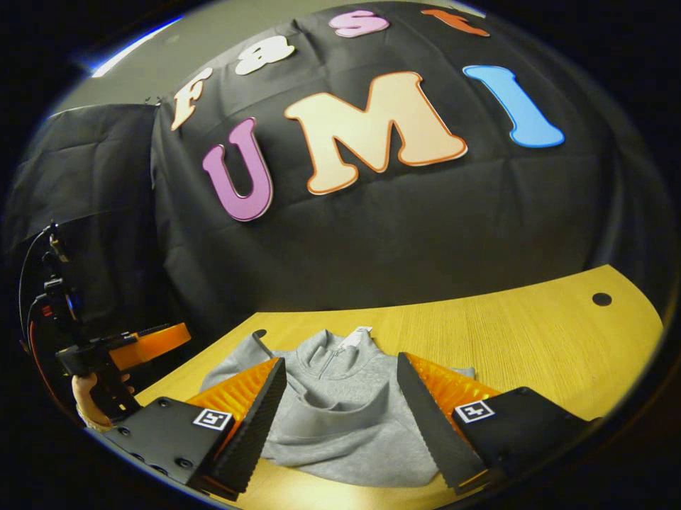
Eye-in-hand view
So which is further, the surface at [301, 108] or the surface at [508, 298]?
1) the surface at [508, 298]
2) the surface at [301, 108]
=> 2) the surface at [301, 108]
So which is further, the surface at [189, 151] or the surface at [442, 107]?
1) the surface at [442, 107]
2) the surface at [189, 151]
=> 2) the surface at [189, 151]
So which is further, the surface at [381, 290] or the surface at [513, 290]?
1) the surface at [381, 290]
2) the surface at [513, 290]
=> 1) the surface at [381, 290]
Camera distance of the surface at [313, 190]?
1) 37.1 inches
2) 21.0 inches
=> 2) 21.0 inches
How much is the distance from the surface at [189, 151] to the surface at [508, 298]?
1) 82.2 inches
2) 157.4 inches
3) 43.0 inches
4) 22.5 inches
=> 3) 43.0 inches
